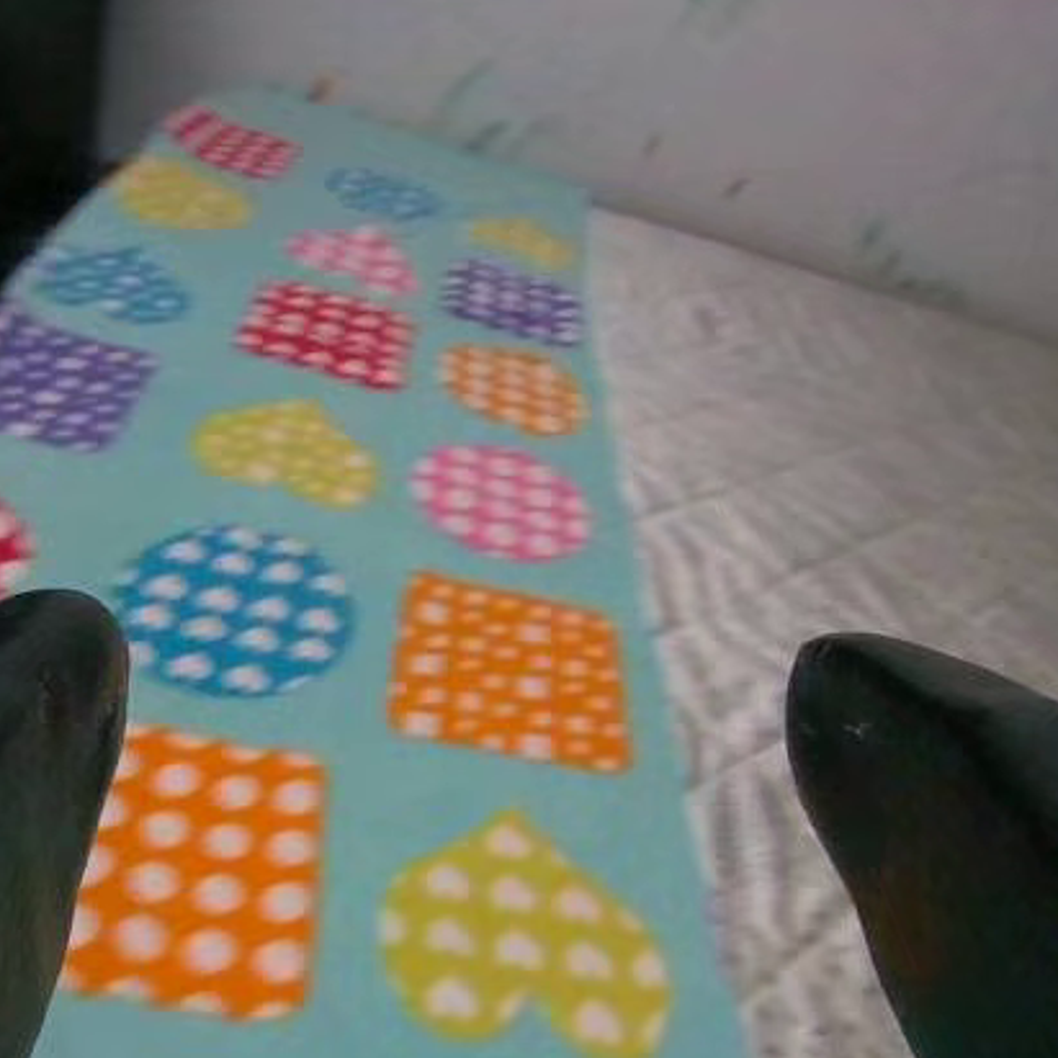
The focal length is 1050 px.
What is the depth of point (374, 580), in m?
0.624
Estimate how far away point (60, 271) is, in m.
0.793
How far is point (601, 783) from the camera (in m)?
0.539
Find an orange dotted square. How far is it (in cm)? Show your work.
Position in the image: (498, 670)
Endpoints: (396, 649), (623, 695)
Span in the image = √((623 - 396)² + (695 - 649)²) = 232 px
Actual span ≈ 13.3 cm
Distance = focal length × actual span / span in the image = 1050 × 13.3 / 232 = 60.2 cm
